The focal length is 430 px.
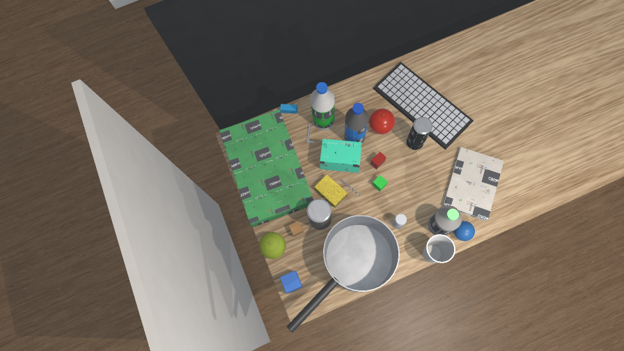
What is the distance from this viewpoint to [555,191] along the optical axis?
4.195 feet

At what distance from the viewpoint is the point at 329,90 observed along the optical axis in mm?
1214

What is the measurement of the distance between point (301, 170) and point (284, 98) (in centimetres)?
56.7

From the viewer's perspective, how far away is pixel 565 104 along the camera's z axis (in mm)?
1357

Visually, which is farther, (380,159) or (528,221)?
(528,221)

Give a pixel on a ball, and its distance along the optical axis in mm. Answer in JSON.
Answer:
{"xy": [464, 231], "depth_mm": 1202}

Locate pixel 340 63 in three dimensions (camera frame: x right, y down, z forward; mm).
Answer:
(112, -437, 1686)

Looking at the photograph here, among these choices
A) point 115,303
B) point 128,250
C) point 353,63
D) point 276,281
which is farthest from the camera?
point 115,303

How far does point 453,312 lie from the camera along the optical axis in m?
1.87

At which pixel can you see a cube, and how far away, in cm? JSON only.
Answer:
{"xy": [379, 183], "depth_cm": 128.0}

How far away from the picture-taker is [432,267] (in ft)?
6.32

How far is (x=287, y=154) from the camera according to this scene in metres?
1.30

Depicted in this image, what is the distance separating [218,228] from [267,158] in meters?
0.62

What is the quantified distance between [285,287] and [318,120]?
497 millimetres

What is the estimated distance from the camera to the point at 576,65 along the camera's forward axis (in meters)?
1.40

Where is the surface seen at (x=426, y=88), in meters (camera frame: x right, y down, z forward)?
(0.364, -0.277, 1.379)

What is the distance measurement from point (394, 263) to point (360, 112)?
41.9 cm

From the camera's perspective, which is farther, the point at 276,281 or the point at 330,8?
the point at 330,8

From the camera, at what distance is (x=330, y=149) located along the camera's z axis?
1270 mm
